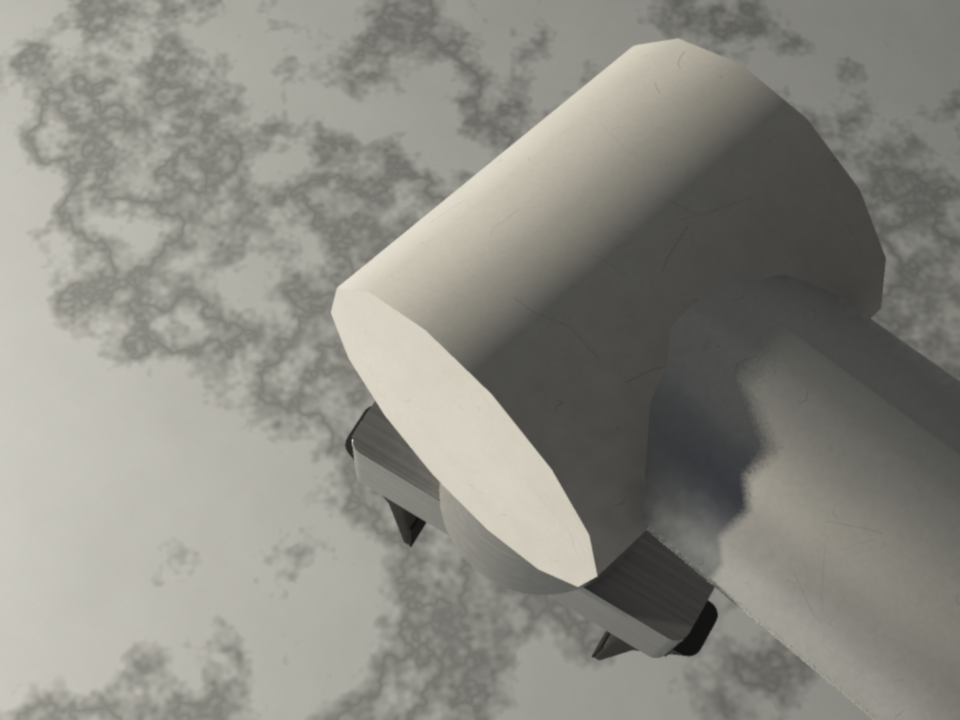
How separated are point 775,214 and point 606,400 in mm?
38

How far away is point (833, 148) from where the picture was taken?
0.82 metres

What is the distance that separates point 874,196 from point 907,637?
629 mm

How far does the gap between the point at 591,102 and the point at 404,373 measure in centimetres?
5.0

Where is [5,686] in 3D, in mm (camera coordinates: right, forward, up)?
(-208, 705, -143)

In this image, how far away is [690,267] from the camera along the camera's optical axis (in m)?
0.23

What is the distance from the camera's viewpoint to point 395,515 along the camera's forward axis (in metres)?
0.47

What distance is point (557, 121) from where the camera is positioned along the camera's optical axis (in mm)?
247

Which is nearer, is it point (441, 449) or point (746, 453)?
point (746, 453)

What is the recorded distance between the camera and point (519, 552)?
0.858 feet

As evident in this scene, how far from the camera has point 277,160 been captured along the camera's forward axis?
0.82 m

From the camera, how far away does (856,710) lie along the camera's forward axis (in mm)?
700

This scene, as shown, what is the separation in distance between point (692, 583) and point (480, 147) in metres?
0.48

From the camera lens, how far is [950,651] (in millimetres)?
203

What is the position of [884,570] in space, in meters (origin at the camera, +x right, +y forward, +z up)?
(0.052, 0.207, -0.027)

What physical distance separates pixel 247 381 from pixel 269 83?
0.17 metres

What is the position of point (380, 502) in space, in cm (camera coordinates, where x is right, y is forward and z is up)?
(-4.6, 74.0, -6.5)

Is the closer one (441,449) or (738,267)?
(738,267)

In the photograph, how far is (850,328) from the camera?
0.23 m

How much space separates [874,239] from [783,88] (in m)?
0.61
